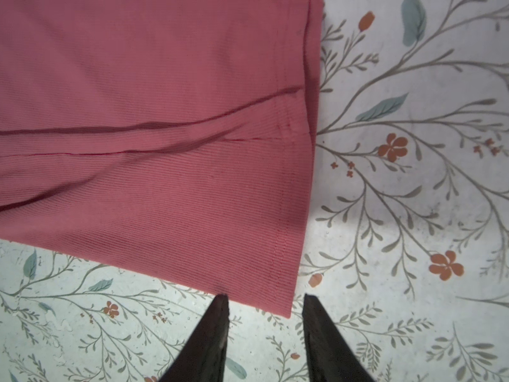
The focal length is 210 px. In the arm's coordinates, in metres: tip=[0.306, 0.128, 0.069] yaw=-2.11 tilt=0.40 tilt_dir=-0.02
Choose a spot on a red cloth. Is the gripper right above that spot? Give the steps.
Red cloth: pixel (139, 110)
Spot straight below the gripper: (280, 254)
Offset right in the image: about -0.098 m
Offset up in the image: about 0.093 m
Image right, in the arm's axes = (cos(yaw), sin(yaw)) = (cos(-2.11), sin(-2.11)) = (-0.513, -0.858)
Image up, in the arm's axes = (-sin(yaw), cos(yaw)) = (0.858, -0.513)
Move = offset right * image right + offset up * image up = -0.098 * (-0.513, -0.858) + 0.093 * (0.858, -0.513) = (0.130, 0.036) m
Target = tip + move = (0.306, 0.128) + (0.130, 0.036) = (0.436, 0.164) m
Length of the move = sqrt(0.130^2 + 0.036^2) = 0.135 m
Lined up (within 0.02 m)? 0.135 >= 0.02, so no
